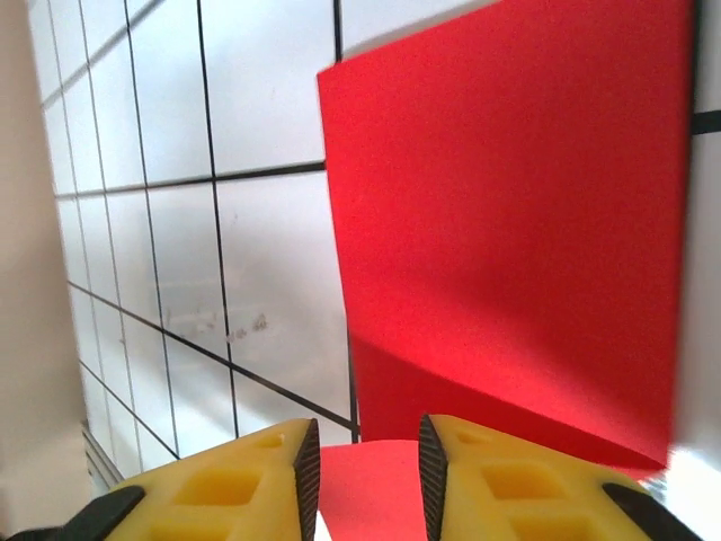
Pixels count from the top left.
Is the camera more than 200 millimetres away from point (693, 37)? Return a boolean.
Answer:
false
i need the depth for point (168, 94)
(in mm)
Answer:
253 millimetres
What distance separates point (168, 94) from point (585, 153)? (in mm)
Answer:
235 millimetres
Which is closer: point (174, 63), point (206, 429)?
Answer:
point (174, 63)
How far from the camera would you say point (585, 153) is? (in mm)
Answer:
98 millimetres
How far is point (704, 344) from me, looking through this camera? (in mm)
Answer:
89 millimetres
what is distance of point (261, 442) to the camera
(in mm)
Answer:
78 millimetres
